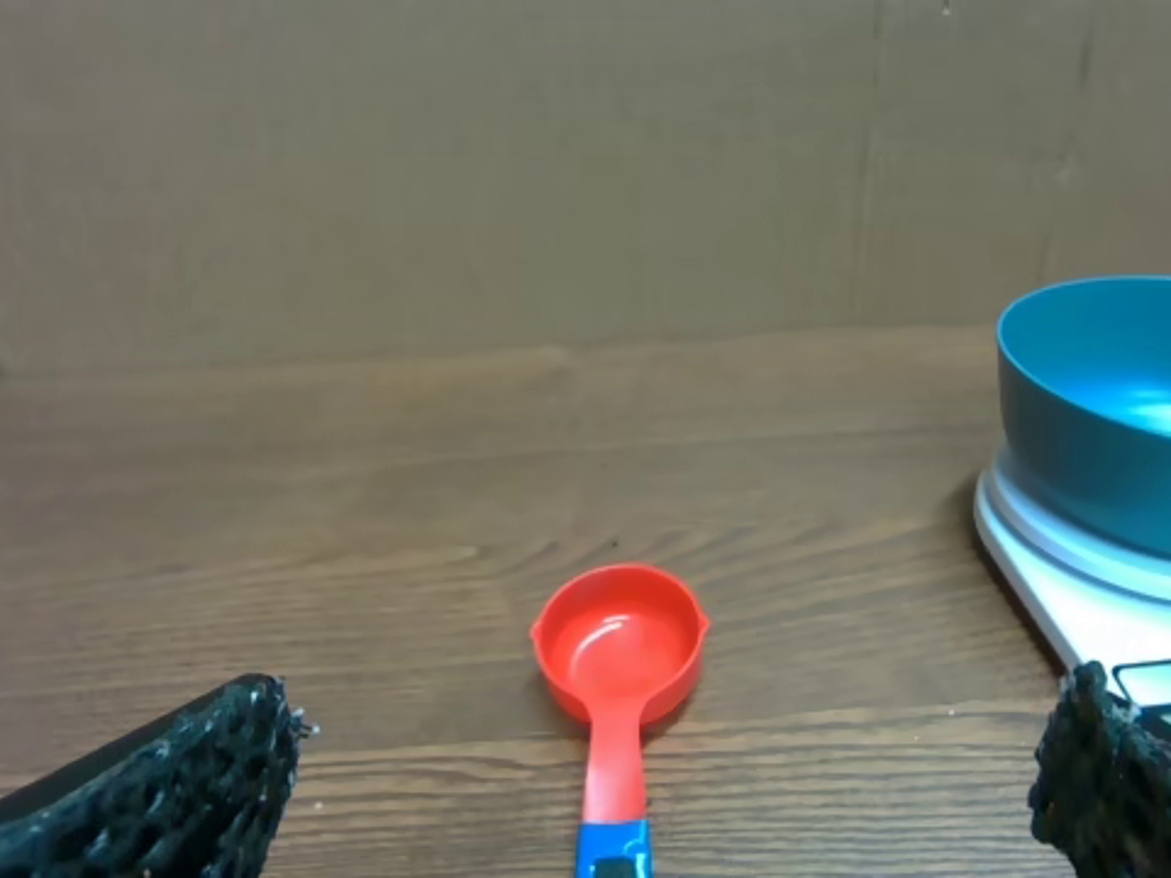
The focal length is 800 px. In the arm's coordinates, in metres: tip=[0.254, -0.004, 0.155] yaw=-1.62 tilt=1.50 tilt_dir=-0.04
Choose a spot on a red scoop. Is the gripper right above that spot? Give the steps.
Red scoop: pixel (620, 625)
Going straight down, the gripper lands: below the image
Gap right in the image ≈ -0.030 m
Gap up in the image ≈ 0.179 m
Image right, in the arm's axes = (cos(yaw), sin(yaw)) = (cos(-1.62), sin(-1.62)) = (-0.049, -0.999)
Image up, in the arm's axes = (-sin(yaw), cos(yaw)) = (0.999, -0.049)
Move = gap right · image right + gap up · image up = -0.030 · (-0.049, -0.999) + 0.179 · (0.999, -0.049) = (0.180, 0.021) m
Target = tip + move = (0.254, -0.004) + (0.180, 0.021) = (0.434, 0.017) m
Distance to move = √(0.180² + 0.021²) = 0.181 m
Lined up (within 0.02 m)? 0.181 ≥ 0.02, so no
